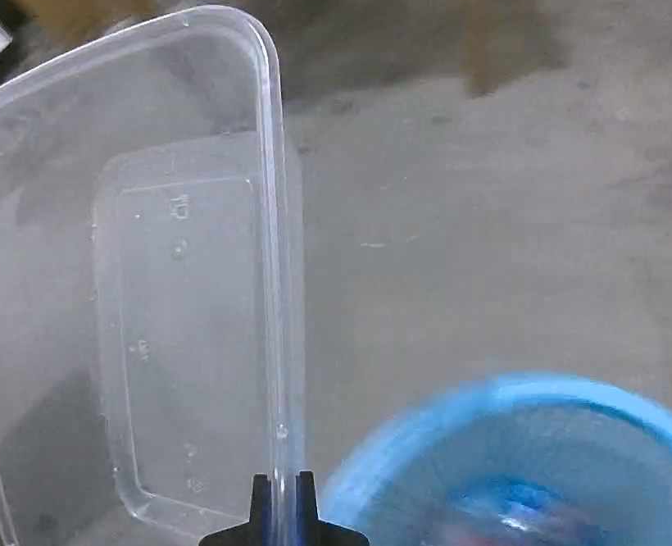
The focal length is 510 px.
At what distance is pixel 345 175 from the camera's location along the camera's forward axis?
1.851ft

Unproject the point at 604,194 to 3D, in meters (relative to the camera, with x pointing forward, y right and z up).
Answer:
(0.481, 0.282, 0.094)

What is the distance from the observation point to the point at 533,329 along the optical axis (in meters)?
0.436

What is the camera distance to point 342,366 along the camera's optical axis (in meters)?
0.464

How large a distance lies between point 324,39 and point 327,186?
0.920ft

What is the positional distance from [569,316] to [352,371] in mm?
209

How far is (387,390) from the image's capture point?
44.3cm

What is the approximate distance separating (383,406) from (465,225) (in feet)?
0.649

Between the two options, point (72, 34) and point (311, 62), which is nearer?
point (311, 62)

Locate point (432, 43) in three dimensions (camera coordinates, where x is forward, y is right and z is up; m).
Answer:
(0.640, 0.135, 0.318)

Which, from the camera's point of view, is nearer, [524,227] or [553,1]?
[524,227]

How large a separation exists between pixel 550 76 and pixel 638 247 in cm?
25.5

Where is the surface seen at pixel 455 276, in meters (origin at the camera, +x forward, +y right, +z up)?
(0.478, 0.114, -0.001)

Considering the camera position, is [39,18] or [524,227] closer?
[524,227]

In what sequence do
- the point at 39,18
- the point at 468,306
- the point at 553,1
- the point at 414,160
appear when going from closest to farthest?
the point at 468,306 < the point at 414,160 < the point at 553,1 < the point at 39,18

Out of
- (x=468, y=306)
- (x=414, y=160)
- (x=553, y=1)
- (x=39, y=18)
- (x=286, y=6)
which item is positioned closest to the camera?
(x=468, y=306)

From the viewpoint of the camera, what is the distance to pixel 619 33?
58.8 cm

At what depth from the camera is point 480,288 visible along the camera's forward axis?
46.6 centimetres

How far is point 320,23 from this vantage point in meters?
0.717

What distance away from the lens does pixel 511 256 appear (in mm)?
473

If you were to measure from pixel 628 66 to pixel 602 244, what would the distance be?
0.300m

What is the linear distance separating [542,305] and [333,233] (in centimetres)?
22.3

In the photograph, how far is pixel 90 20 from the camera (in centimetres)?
99.2
